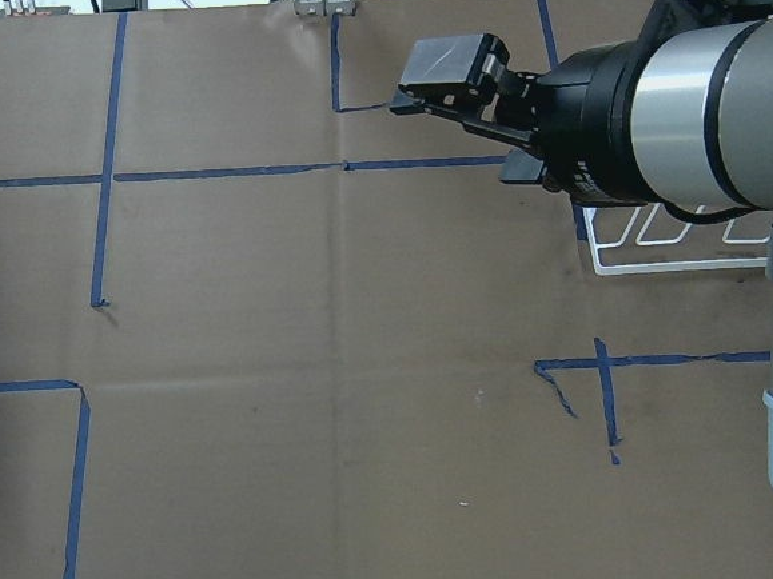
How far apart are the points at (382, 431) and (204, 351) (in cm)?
18.9
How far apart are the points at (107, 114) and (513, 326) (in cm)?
50.6
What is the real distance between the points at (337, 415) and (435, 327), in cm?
13.2
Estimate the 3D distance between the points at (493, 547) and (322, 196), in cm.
40.3
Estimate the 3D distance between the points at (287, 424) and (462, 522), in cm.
18.3
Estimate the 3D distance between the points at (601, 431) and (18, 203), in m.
0.64
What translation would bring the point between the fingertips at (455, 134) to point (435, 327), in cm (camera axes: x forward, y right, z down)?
33.4, 2.9, 9.6
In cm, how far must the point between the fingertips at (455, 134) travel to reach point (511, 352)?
35.3
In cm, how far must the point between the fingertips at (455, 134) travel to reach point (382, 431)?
35.4
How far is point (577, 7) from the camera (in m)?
1.05
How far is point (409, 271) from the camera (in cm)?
92.9
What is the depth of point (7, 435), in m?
0.88
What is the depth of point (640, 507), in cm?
81.8
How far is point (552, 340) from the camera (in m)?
0.89
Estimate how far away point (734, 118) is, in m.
0.36
